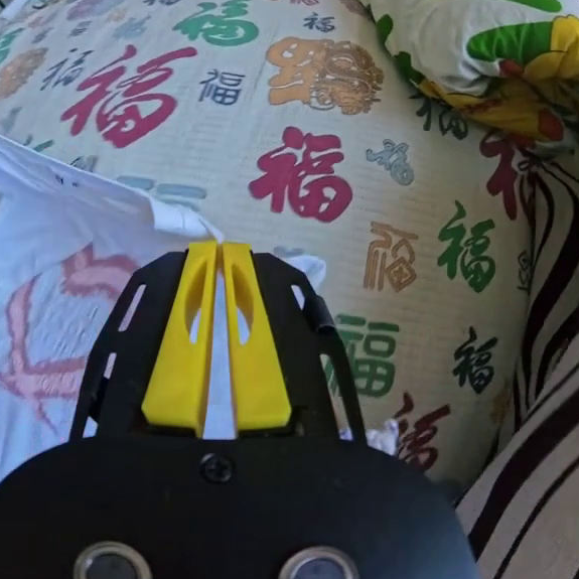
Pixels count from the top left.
**Question:** Work out whether the surface at (384, 469) or the surface at (298, 55) is the more distant one.
**Answer:** the surface at (298, 55)

**Question:** Need depth of the surface at (186, 60) from the camera. (Unit: cm)
**Answer:** 33.7 centimetres

**Question:** Based on this photo, what's the distance between the surface at (339, 237) and the surface at (384, 469)? (Unit: cm)
**Answer:** 30.6 centimetres

